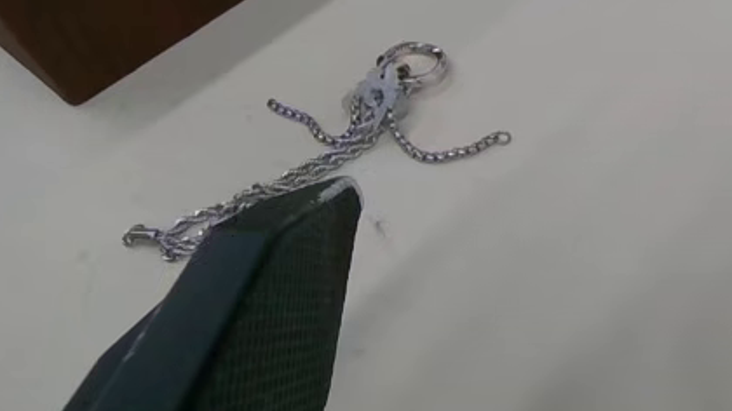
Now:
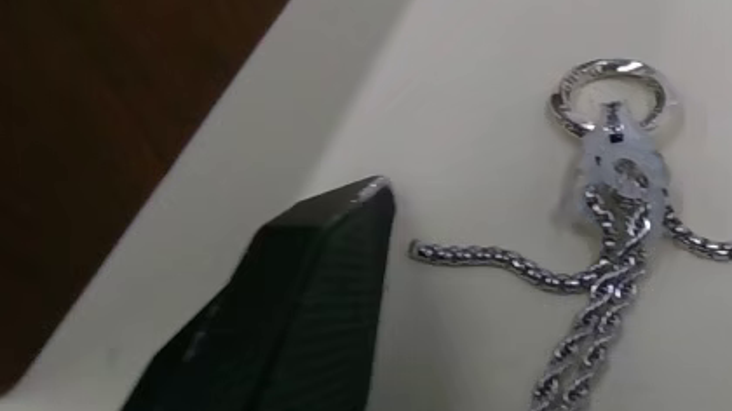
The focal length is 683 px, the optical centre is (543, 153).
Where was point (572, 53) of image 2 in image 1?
[415, 36]
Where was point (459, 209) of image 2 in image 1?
[303, 92]
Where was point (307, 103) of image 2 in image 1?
[268, 22]
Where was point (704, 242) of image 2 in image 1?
[404, 144]
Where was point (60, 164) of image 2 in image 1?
[127, 8]
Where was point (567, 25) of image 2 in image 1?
[424, 21]
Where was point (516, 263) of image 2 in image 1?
[309, 123]
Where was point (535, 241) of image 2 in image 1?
[328, 117]
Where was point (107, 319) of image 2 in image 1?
[128, 88]
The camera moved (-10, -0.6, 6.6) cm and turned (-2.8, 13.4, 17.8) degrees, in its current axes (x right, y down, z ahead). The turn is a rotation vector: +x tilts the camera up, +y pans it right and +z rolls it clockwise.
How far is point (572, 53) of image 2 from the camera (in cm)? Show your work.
Same point in image 1: (415, 36)
Lens distortion: small
With the camera's turn undone = (415, 36) rotated by (2.8, -13.4, -17.8) degrees = (200, 66)
Disparity in x = 200 - 572 = -372 px
Pixels from centre = 200 - 543 = -343 px
Depth = (focal length · move right - pixels from centre · move ahead) / disparity = (683 · (-10) - (-343) · 6.6) / (-372) = (-6830 - (-2263.8)) / (-372) = -4566.2 / (-372) = 12.3 cm
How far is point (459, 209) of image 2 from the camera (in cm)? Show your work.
Same point in image 1: (303, 92)
Lens distortion: small
With the camera's turn undone = (303, 92) rotated by (2.8, -13.4, -17.8) degrees = (91, 162)
Disparity in x = 91 - 459 = -368 px
Pixels from centre = 91 - 543 = -452 px
Depth = (focal length · move right - pixels from centre · move ahead) / disparity = (683 · (-10) - (-452) · 6.6) / (-368) = (-6830 - (-2983.2)) / (-368) = -3846.8 / (-368) = 10.5 cm
